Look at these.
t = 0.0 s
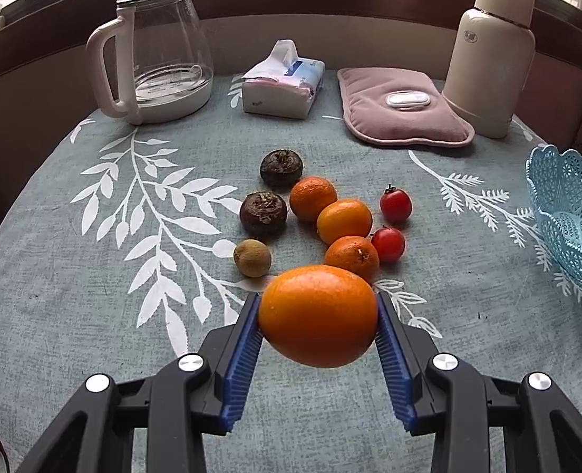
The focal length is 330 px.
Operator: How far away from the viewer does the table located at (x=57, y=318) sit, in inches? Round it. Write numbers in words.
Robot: eight inches
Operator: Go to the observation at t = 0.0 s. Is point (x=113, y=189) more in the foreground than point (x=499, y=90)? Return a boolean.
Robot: true
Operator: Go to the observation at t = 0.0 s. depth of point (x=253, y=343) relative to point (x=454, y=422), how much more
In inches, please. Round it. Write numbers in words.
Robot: two inches
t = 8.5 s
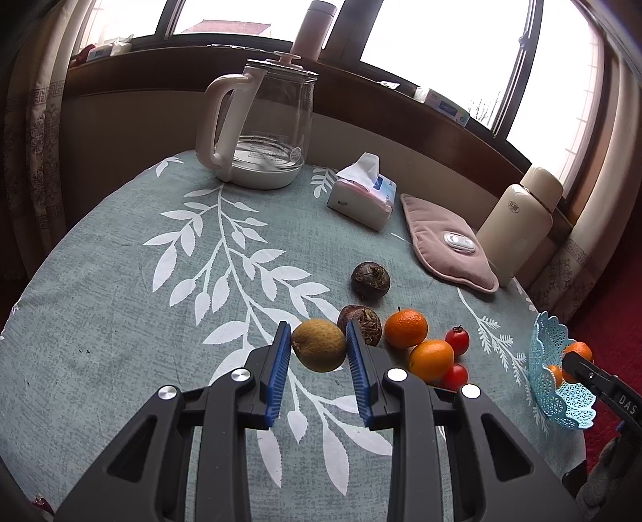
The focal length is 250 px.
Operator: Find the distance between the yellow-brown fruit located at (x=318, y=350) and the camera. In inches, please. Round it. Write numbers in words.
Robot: five inches
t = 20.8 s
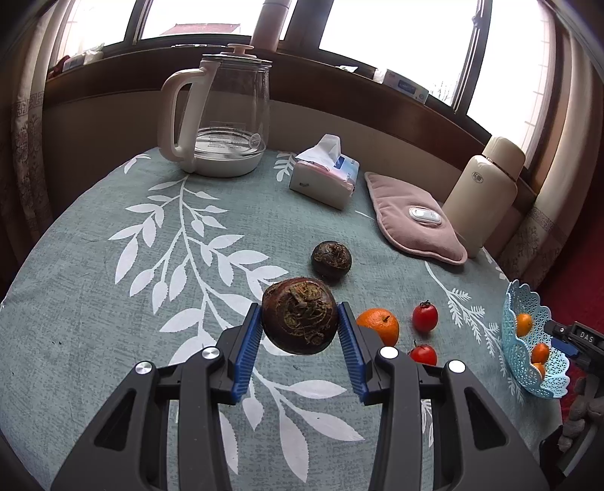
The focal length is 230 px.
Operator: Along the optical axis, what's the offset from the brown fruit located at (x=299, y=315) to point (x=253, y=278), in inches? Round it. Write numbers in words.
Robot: four inches
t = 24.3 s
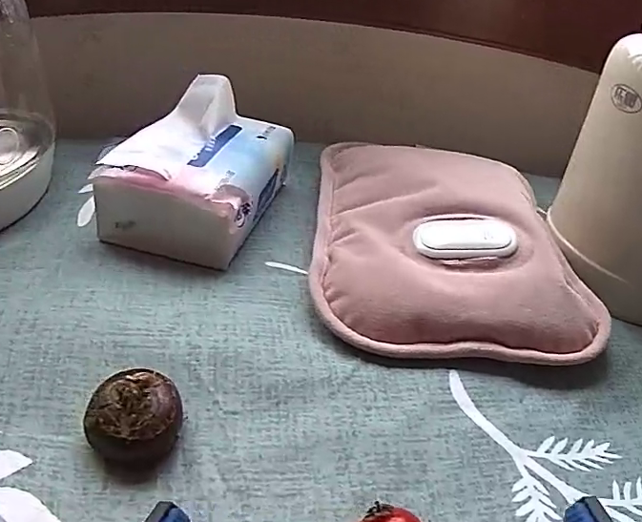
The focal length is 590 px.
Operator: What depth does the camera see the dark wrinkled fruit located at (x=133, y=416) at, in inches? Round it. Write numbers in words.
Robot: nine inches
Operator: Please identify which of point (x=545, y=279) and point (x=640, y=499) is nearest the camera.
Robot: point (x=640, y=499)
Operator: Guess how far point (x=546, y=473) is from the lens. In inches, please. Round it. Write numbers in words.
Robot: nine inches
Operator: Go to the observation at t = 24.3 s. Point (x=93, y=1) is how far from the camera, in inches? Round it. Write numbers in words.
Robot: nineteen inches
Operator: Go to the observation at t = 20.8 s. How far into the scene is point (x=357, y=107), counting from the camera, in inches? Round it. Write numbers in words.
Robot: eighteen inches
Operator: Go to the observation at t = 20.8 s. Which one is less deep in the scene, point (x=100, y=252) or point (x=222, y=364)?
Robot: point (x=222, y=364)
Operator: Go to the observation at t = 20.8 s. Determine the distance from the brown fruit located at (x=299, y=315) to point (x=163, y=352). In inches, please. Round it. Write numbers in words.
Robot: four inches
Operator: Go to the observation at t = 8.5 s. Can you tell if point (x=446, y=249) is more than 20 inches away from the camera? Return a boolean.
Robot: false
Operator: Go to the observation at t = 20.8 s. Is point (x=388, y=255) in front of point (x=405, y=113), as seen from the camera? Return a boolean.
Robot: true
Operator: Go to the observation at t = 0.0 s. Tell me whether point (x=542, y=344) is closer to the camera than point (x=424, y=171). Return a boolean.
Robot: true
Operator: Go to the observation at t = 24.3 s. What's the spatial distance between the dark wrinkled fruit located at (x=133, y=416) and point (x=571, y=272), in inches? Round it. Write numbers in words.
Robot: ten inches
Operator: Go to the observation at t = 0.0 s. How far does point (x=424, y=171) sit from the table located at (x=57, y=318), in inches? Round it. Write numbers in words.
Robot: fifteen inches
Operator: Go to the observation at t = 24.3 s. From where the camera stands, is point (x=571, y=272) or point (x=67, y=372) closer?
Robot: point (x=67, y=372)
